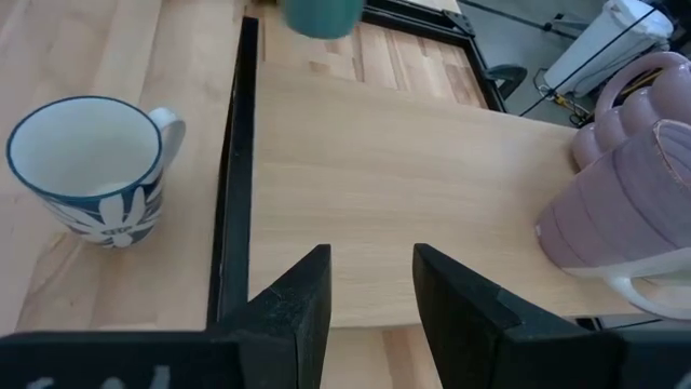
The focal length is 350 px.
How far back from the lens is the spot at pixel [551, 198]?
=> About 31.8 centimetres
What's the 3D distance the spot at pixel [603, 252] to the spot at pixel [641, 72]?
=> About 21.7 centimetres
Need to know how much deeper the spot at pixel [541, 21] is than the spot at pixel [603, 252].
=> About 292.5 centimetres
